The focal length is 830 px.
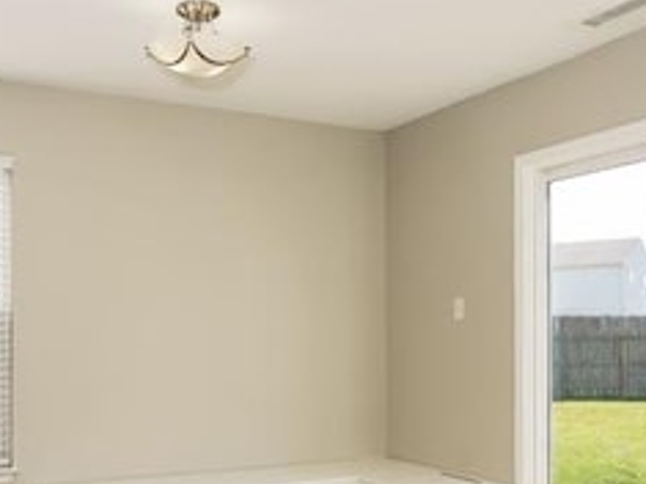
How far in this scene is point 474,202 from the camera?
15.0 ft

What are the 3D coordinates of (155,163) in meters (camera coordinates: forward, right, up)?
(4.53, -0.92, 0.41)

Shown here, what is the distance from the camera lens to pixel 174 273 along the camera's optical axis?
4.52 meters

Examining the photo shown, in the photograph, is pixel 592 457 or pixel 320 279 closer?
pixel 592 457

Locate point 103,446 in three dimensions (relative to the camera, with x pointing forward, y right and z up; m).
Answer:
(4.19, -1.16, -1.08)

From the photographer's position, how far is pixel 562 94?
405 centimetres

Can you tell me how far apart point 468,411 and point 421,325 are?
2.09ft

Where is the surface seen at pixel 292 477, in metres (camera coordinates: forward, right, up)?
(4.36, -0.17, -1.28)

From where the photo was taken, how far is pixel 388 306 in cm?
519

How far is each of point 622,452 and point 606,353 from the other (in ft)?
1.49

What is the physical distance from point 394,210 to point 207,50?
1838 mm

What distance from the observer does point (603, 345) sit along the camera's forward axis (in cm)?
387

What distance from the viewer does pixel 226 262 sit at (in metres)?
4.69

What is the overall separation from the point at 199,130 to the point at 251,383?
1.45 metres

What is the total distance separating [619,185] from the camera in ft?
12.8

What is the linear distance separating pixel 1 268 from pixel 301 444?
1.96 meters

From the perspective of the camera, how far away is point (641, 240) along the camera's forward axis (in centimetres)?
374

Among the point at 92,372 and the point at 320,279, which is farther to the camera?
the point at 320,279

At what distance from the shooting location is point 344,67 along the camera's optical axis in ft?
13.5

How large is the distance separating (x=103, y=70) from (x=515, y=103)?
6.71 ft
